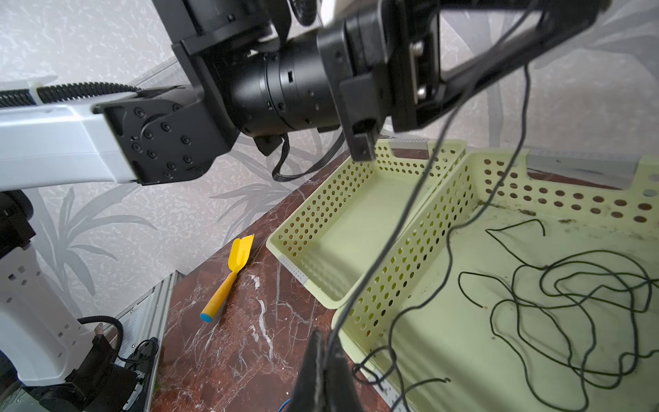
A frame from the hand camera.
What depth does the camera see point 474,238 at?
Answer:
31.7 centimeters
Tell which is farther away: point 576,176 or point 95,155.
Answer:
Point 576,176
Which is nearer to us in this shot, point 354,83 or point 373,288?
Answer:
Point 354,83
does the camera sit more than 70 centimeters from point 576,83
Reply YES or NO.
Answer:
NO
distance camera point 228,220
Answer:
70.3 centimeters
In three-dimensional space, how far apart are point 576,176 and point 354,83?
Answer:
29.6 centimeters
